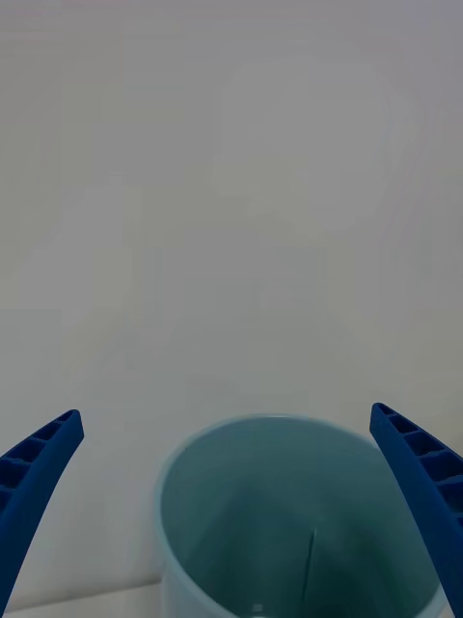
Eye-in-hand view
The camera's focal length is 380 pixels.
Quick sanity check: the spot at pixel (373, 527) more than 100 mm out from the camera? (Y/N) Y
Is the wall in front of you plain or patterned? Plain
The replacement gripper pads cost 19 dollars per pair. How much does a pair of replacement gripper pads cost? 19 dollars
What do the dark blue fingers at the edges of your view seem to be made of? Plastic
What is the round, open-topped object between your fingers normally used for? It is normally used for holding things inside it.
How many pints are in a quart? Two pints
Not the pixel distance, the real one: how far is the light blue bin at (290, 511) from the spot at pixel (70, 263)? 257 mm
What depth does the camera see the light blue bin at (290, 511) at? 301 mm
